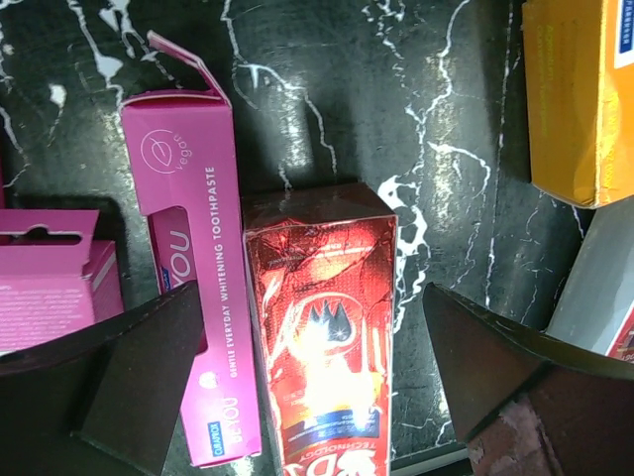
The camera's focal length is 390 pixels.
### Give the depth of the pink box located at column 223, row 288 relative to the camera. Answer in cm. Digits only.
14.4

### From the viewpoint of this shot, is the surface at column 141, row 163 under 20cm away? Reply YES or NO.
YES

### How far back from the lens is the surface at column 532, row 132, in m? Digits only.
0.181

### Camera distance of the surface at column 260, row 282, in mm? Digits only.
139

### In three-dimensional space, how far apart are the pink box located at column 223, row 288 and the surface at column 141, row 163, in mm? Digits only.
52

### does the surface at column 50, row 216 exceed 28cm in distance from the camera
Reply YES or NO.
NO

